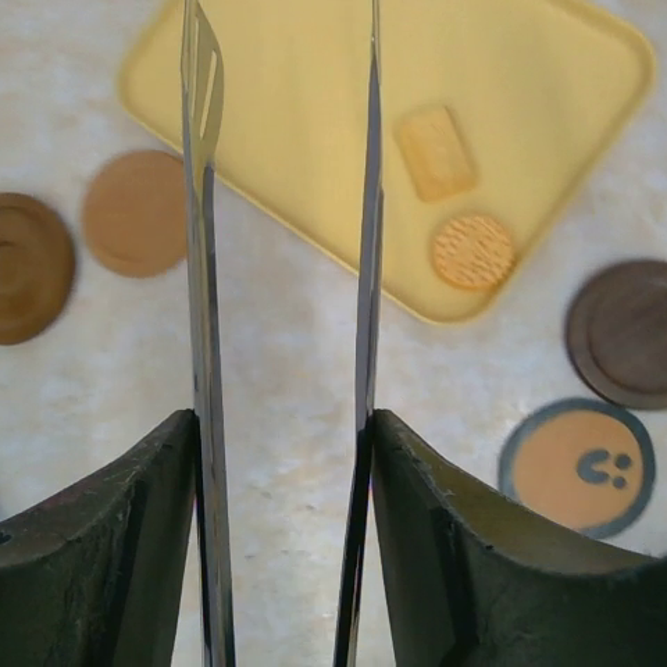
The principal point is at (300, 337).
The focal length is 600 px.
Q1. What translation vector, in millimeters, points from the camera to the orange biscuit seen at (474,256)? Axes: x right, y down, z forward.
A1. (106, -49, 366)

